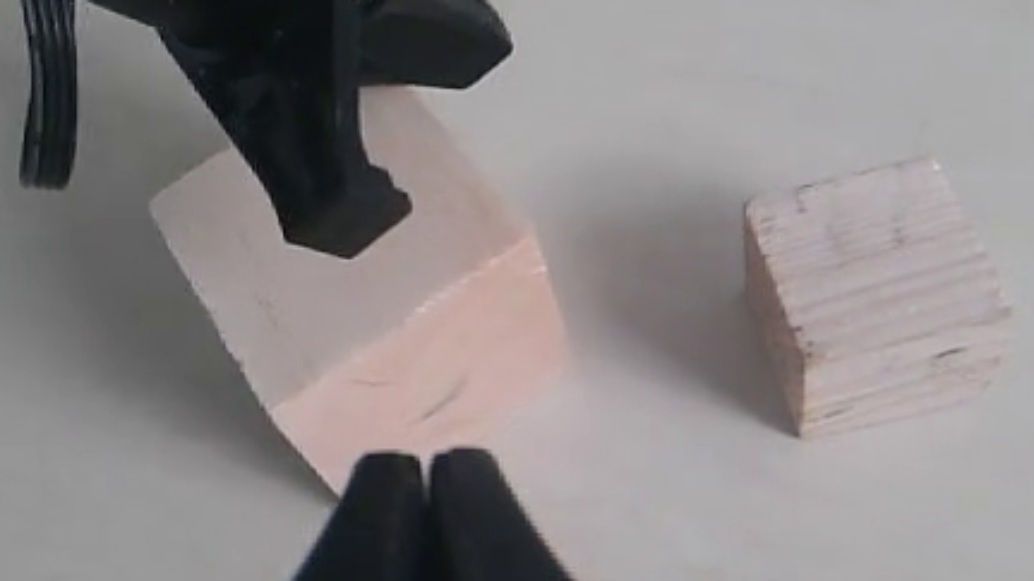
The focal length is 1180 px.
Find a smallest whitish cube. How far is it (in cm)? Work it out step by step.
Location: (876, 298)
Endpoints: (847, 175), (907, 417)
Span in pixels = √((907 - 847)² + (417 - 175)²) = 249 px
Physical span ≈ 6.8 cm
Distance from the camera = focal length × physical span / span in pixels = 1180 × 6.8 / 249 = 32.2 cm
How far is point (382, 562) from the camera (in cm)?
9.2
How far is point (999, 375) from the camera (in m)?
0.327
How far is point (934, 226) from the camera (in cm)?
30.1
